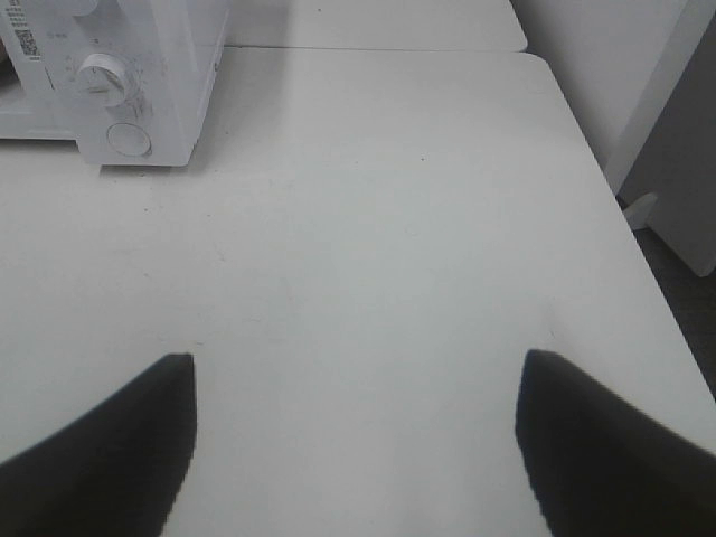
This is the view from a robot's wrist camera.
**Question:** Someone sees this photo directly on a screen. Which half, right or left, should they look at to find the part of the microwave at [107, 75]?
**Answer:** Left.

**Question:** Which side edge of the image is the round button at [128, 139] close to, left or right?
**Answer:** Left.

